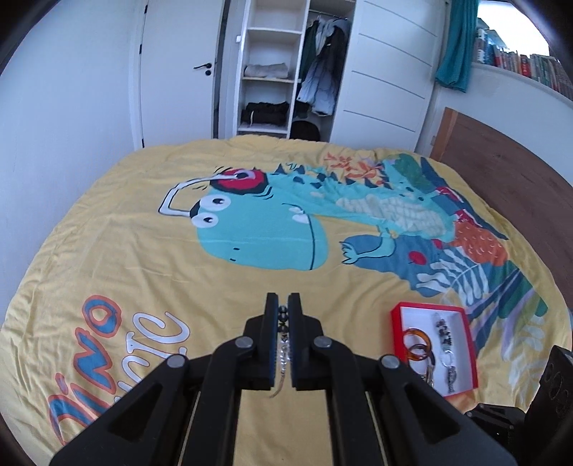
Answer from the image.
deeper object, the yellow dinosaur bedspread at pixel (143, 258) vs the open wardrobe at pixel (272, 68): the open wardrobe
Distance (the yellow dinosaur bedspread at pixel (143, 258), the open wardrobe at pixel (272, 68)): 58.5 inches
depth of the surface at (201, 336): 12.9 inches
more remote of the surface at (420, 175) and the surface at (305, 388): the surface at (420, 175)
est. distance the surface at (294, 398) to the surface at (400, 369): 11.4 inches
